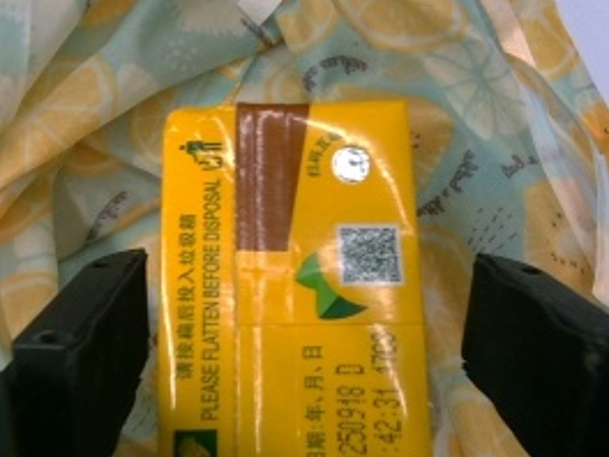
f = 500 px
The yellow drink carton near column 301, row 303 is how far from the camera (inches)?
2.9
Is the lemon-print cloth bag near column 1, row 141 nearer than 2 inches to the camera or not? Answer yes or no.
no
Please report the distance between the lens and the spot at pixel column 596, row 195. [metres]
0.173
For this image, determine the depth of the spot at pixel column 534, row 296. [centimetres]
8.2
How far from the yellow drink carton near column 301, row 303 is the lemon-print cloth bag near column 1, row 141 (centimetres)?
10.4
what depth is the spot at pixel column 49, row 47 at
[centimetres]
12.5
